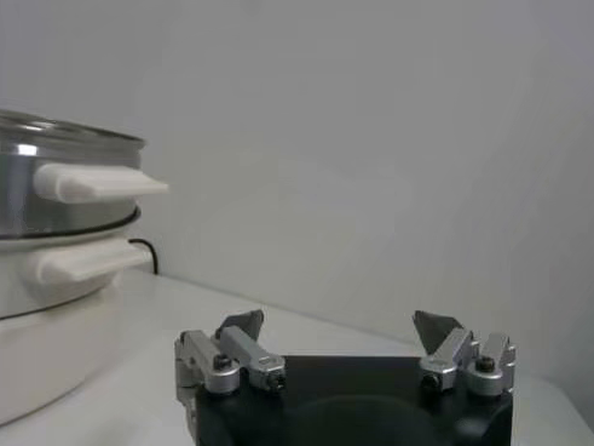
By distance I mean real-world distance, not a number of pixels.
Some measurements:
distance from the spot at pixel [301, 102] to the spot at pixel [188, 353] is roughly 18.2 inches
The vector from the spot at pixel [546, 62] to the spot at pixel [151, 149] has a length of 22.5 inches.
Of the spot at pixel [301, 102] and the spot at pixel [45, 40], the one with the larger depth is the spot at pixel [45, 40].
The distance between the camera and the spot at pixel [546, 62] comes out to 18.7 inches.
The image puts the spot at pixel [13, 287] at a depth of 11.0 inches.
